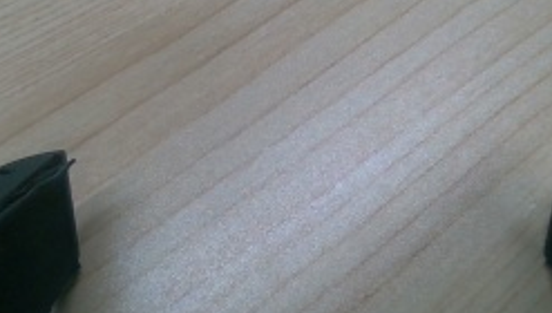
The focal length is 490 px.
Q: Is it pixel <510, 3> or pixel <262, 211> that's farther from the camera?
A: Looks like pixel <510, 3>.
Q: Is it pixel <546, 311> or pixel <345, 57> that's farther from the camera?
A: Looks like pixel <345, 57>.
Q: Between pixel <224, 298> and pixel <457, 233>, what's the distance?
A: That's roughly 4.9 centimeters.
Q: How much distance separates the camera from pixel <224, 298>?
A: I'd estimate 9.4 centimeters.
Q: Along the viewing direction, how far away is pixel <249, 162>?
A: Roughly 10.6 centimeters from the viewpoint.
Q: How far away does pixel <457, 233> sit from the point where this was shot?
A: I'd estimate 10.0 centimeters.
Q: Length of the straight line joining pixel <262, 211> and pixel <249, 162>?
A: roughly 1.1 centimeters
